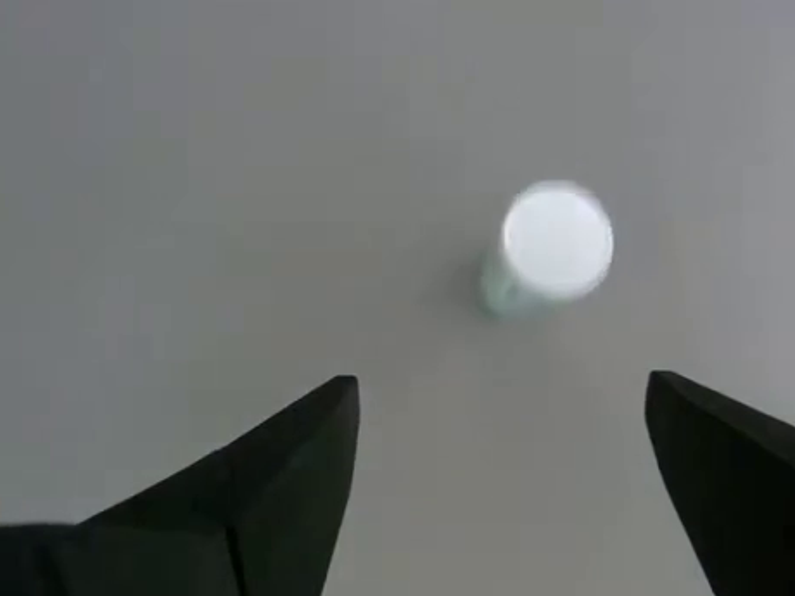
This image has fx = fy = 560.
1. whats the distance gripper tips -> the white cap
0.04m.
